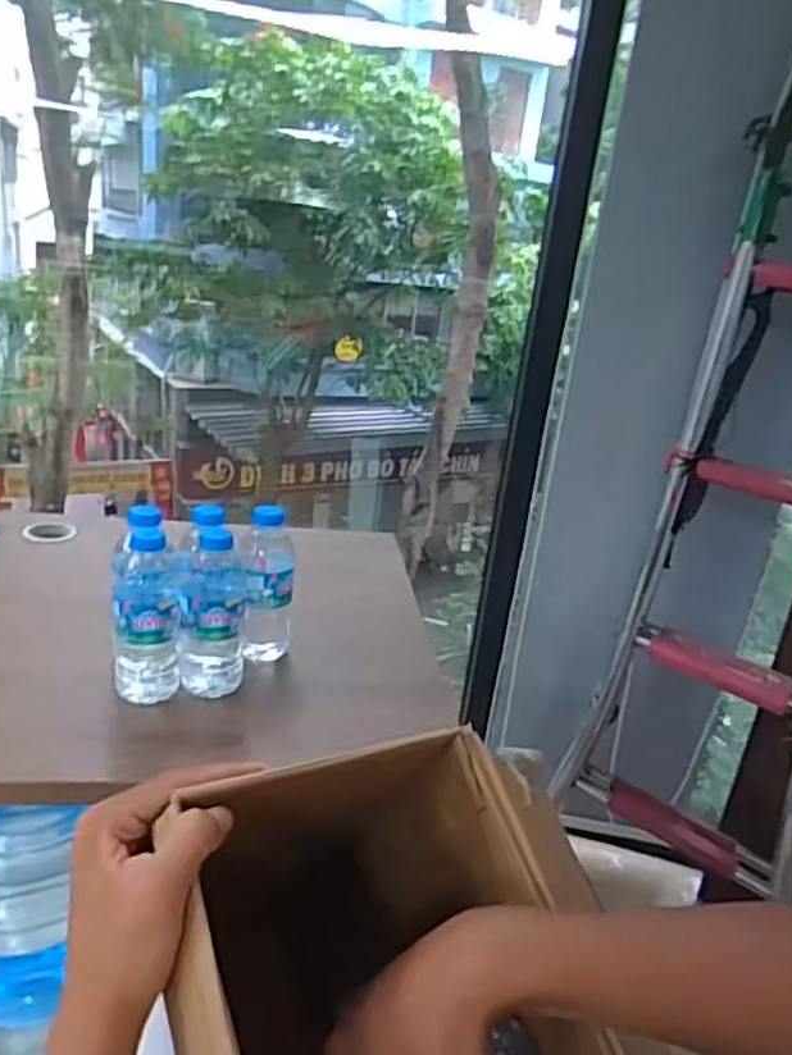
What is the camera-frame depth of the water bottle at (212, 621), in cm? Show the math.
Opposite edges: (214, 524), (211, 699)
Physical size across the line of sight ≈ 17.0 cm
Size in pixels = √((214 - 211)² + (699 - 524)²) = 175 px
Focal length ≈ 780 px
Distance from the camera = focal length × physical size / size in pixels = 780 × 17.0 / 175 = 75.8 cm
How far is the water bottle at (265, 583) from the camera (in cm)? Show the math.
Opposite edges: (266, 504), (271, 663)
Physical size across the line of sight ≈ 16.6 cm
Size in pixels = √((271 - 266)² + (663 - 504)²) = 159 px
Distance from the camera = focal length × physical size / size in pixels = 780 × 16.6 / 159 = 81.4 cm
